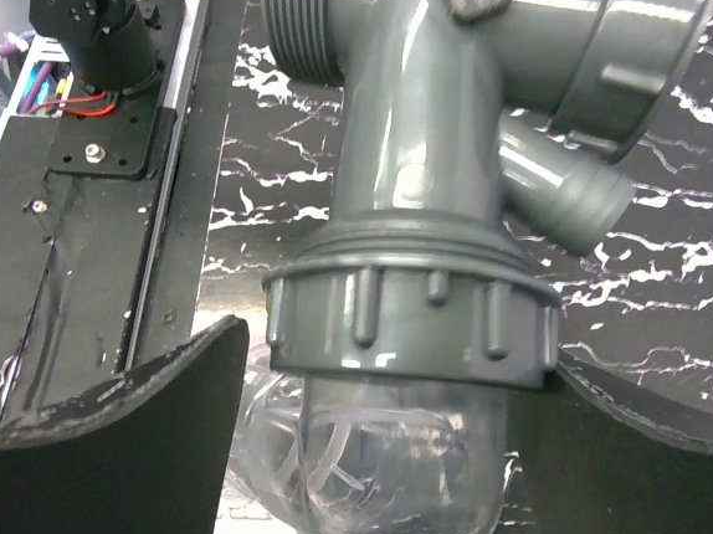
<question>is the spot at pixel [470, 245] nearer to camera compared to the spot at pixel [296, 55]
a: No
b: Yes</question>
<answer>b: Yes</answer>
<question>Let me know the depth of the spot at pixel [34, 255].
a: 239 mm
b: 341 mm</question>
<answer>b: 341 mm</answer>
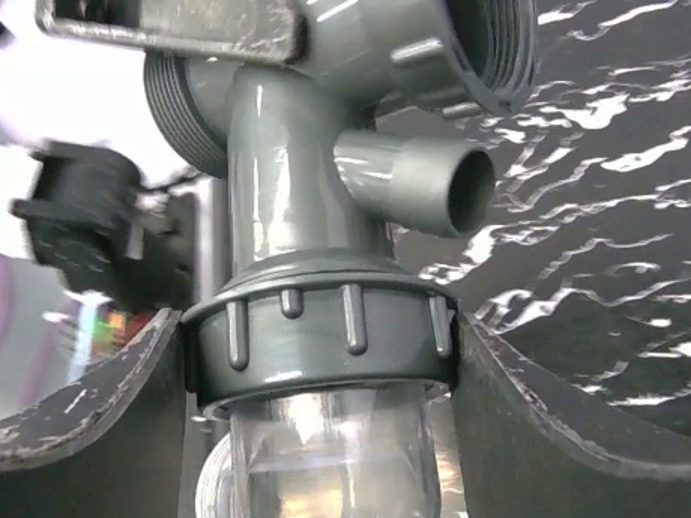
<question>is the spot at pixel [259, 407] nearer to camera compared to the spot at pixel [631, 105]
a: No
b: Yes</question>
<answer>b: Yes</answer>
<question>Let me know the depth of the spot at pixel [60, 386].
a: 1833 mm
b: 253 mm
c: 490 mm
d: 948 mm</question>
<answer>c: 490 mm</answer>
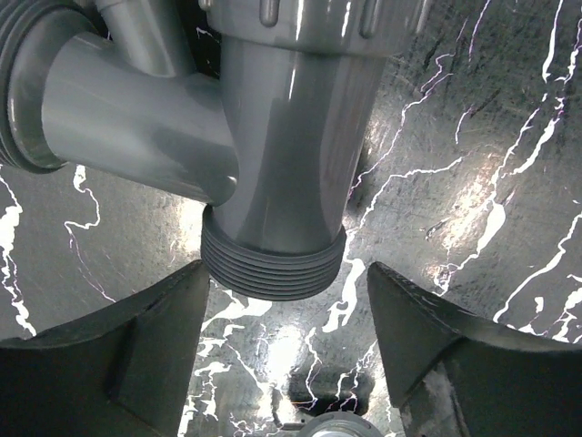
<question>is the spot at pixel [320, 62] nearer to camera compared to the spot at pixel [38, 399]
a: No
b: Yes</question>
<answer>a: No</answer>
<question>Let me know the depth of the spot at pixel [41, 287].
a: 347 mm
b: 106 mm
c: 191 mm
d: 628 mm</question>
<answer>c: 191 mm</answer>
